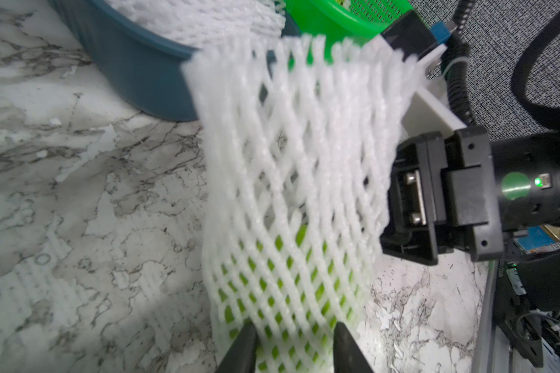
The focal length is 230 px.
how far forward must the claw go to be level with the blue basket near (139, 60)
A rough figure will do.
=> 85 mm
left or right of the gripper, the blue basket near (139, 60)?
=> Left
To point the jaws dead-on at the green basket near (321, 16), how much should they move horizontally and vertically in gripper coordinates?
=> Right 27 mm; up 137 mm
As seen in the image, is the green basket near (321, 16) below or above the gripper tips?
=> Above
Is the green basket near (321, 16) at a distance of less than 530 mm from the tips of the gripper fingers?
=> Yes
